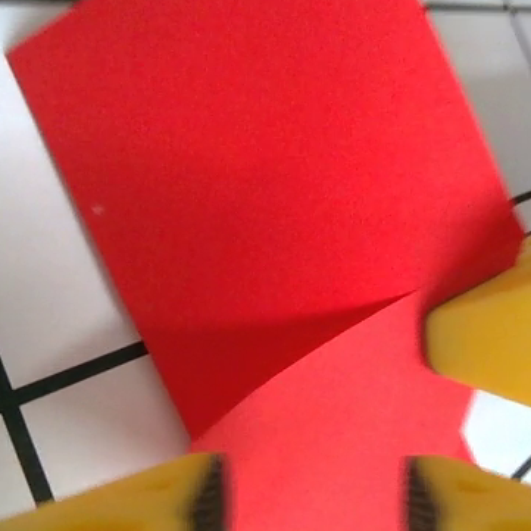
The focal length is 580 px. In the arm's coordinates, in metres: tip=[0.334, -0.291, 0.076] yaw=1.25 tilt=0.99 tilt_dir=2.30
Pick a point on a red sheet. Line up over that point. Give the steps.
Red sheet: at (250, 164)
Going straight down, the gripper lands at: (151, 481)
Gap right in the picture ≈ 0.003 m
Gap up in the picture ≈ 0.073 m
Picture right, in the arm's axes = (cos(yaw), sin(yaw)) = (cos(1.25), sin(1.25)) = (0.315, 0.949)
Picture up, in the arm's axes = (-sin(yaw), cos(yaw)) = (-0.949, 0.315)
Move = gap right × picture right + gap up × picture up = 0.003 × (0.315, 0.949) + 0.073 × (-0.949, 0.315) = (-0.068, 0.026) m
Goal = tip + move = (0.334, -0.291) + (-0.068, 0.026) = (0.266, -0.265) m
Length of the move = √((-0.068)² + 0.026²) = 0.073 m
Lined up before moving (within 0.02 m)? 0.073 ≥ 0.02, so no
